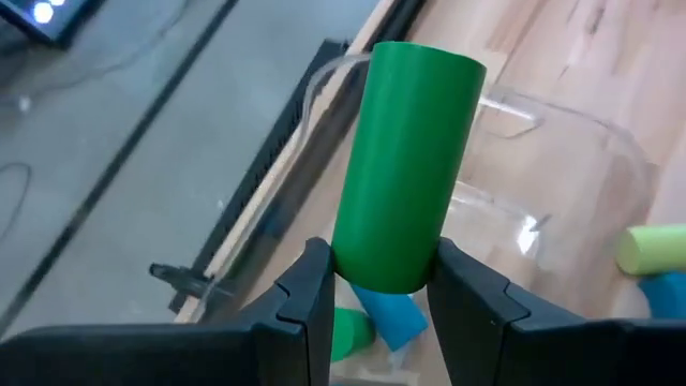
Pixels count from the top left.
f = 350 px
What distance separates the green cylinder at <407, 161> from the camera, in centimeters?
8.3 centimeters.
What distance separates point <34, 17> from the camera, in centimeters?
178.2 centimeters.
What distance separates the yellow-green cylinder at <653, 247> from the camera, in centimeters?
19.8 centimeters.
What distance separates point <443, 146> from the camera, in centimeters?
8.4 centimeters.
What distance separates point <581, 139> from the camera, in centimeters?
25.6 centimeters.
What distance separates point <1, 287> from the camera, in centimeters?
146.4 centimeters.
